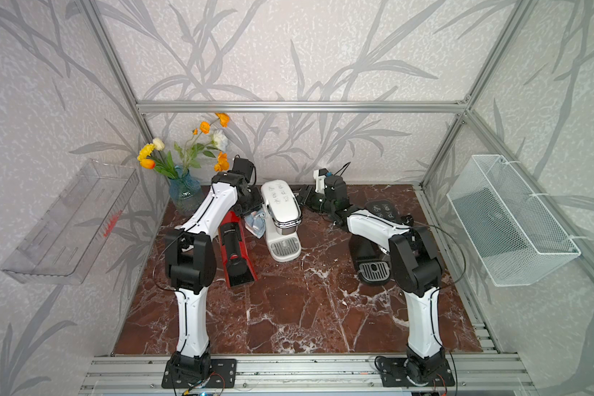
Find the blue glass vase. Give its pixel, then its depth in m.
(181, 188), 1.051 m
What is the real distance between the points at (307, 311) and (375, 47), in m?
0.872
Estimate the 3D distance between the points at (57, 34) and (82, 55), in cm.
8.0
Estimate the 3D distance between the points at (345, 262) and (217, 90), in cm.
77.3
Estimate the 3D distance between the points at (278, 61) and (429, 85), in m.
0.534
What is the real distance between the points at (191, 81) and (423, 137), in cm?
92.1
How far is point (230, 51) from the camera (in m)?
0.845
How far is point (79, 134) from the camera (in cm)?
73.3
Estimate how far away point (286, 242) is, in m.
1.013
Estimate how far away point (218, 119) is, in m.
1.007
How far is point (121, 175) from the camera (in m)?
0.906
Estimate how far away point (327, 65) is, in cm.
87.9
